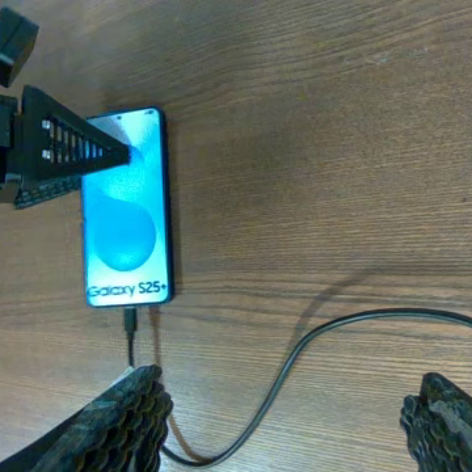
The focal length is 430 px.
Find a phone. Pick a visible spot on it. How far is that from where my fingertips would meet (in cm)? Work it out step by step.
Where the fingertips would meet: pixel (291, 390), depth ≈ 9.5 cm
Phone: pixel (129, 277), depth ≈ 34.5 cm
Ahead = object depth − fingertip depth = 34.5 − 9.5 = 25.0 cm
Right of the fingertips ≈ -13.2 cm
Down from the fingertips ≈ 0.0 cm
Total distance = √(ahead² + right² + down²) = √(25.0² + (-13.2)² + 0.0²) = 28.3 cm
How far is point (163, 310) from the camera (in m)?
0.342
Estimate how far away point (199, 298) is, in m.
0.326
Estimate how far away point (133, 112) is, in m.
0.351
